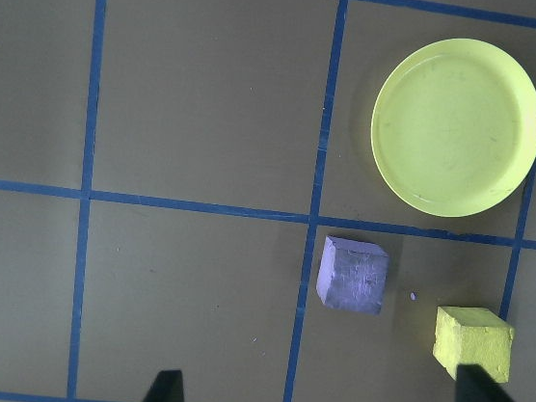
Which would be harder to squeeze onto a nearly full shelf, the round yellow plastic plate at column 457, row 123 or the small pale purple foam-like cube at column 354, row 266?
Answer:
the round yellow plastic plate
Scanning this photo from top to bottom, which do you reach first, the small pale purple foam-like cube at column 354, row 266 or the small yellow foam-like cube at column 471, row 335?
Answer:
the small pale purple foam-like cube
If the small pale purple foam-like cube at column 354, row 266 were knocked directly away from the small yellow foam-like cube at column 471, row 335, would it slide toward the left or right edge of the picture?
Answer:
left
Dragging a cursor across the photo from the left edge to the right edge, which would it pass first, the small yellow foam-like cube at column 471, row 335 or the small pale purple foam-like cube at column 354, row 266?
Answer:
the small pale purple foam-like cube
If each were laid down on its own shelf, which would need the longer shelf, the small pale purple foam-like cube at column 354, row 266 or the round yellow plastic plate at column 457, row 123?
Answer:
the round yellow plastic plate
